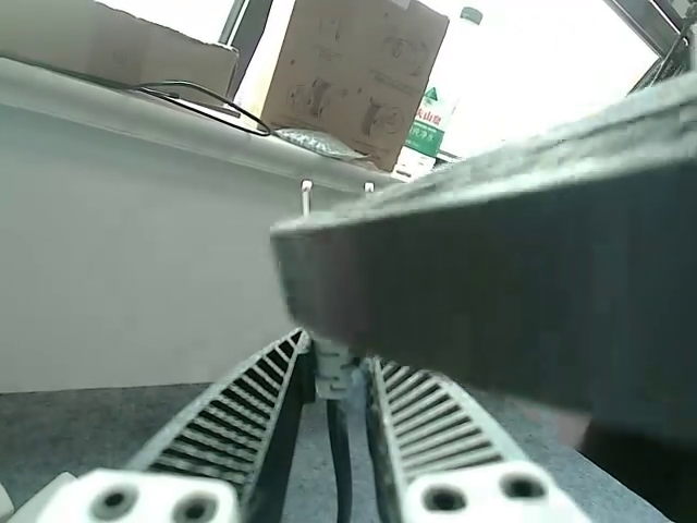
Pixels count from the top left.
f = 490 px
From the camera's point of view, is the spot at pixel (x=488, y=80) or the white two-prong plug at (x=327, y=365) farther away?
spot at pixel (x=488, y=80)
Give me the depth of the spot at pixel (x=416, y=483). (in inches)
3.0
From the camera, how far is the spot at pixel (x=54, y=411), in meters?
0.411
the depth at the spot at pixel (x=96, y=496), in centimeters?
7.1
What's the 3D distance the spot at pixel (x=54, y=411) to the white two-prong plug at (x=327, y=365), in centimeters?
38.4
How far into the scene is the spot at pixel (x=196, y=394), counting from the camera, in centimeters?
49.7
